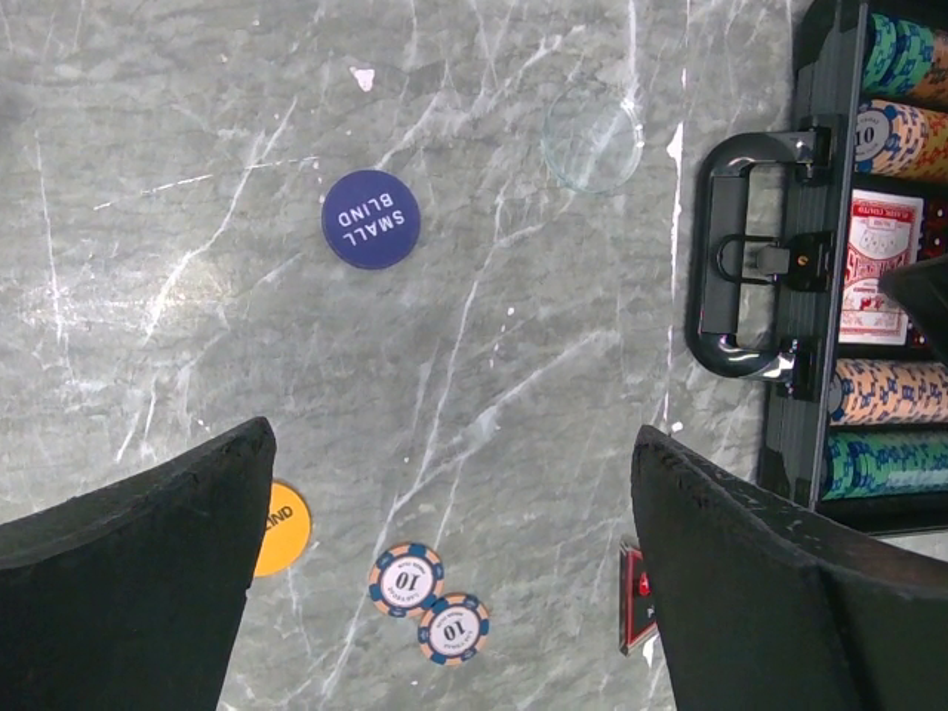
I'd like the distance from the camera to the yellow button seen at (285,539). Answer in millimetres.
317 millimetres
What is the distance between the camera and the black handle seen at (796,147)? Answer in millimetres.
344 millimetres
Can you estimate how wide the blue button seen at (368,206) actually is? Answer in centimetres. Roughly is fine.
5 centimetres
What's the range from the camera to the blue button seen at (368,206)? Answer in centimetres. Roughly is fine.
31 centimetres
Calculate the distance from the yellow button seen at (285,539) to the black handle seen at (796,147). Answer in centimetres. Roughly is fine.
34 centimetres
